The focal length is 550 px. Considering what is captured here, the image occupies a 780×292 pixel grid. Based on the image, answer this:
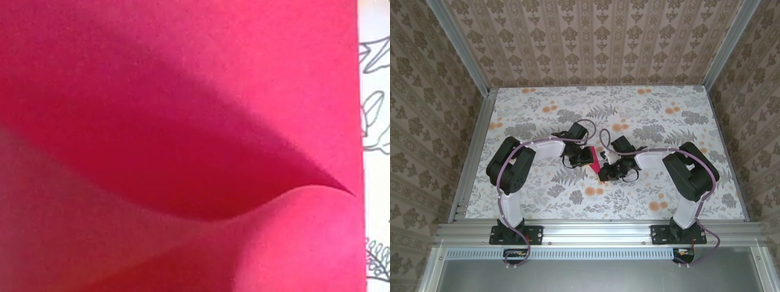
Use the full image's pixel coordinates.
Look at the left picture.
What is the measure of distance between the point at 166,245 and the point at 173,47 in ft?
0.093

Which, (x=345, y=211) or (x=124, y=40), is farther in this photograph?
(x=345, y=211)

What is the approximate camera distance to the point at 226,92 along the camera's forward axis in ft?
0.246

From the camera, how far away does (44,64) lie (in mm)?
62

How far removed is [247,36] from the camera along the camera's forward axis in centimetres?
7.4

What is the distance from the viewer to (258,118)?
0.079 m

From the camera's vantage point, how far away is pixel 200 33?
0.070 m

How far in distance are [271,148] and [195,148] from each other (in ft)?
0.043

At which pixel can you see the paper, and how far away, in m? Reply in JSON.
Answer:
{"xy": [162, 61], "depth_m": 0.069}

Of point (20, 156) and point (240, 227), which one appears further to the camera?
point (240, 227)

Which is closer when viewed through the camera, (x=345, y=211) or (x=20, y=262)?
(x=20, y=262)

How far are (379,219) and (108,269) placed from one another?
5.2 centimetres

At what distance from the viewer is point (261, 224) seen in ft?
0.283

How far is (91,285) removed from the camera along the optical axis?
75 millimetres

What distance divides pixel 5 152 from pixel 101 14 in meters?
0.019

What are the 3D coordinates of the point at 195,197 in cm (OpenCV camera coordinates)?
(0.0, 0.7, 7.8)

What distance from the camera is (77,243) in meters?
0.072

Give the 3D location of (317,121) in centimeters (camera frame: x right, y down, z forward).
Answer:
(1.9, -0.4, 8.5)
